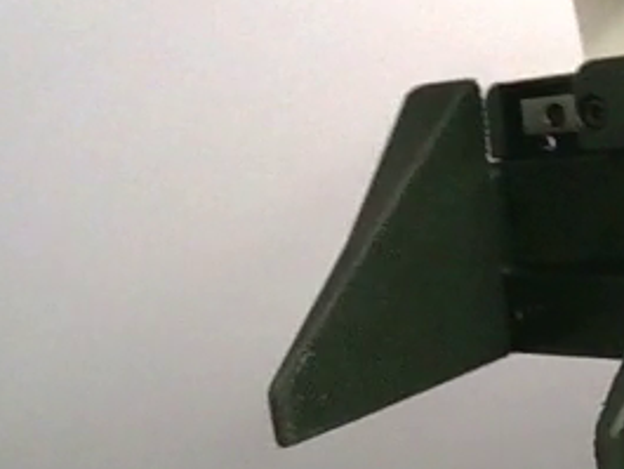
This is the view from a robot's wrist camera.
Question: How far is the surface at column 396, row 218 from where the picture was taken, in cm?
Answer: 21.8 centimeters.

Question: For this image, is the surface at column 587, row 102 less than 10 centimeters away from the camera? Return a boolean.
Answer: False

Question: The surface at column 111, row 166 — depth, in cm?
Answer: Estimated at 86.9 centimeters.

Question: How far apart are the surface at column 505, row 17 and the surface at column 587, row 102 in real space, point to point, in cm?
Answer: Straight line: 52.7 centimeters.

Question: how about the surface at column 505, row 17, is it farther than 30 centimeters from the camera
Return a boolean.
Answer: True

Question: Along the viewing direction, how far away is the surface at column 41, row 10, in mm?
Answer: About 867 millimeters from the camera.

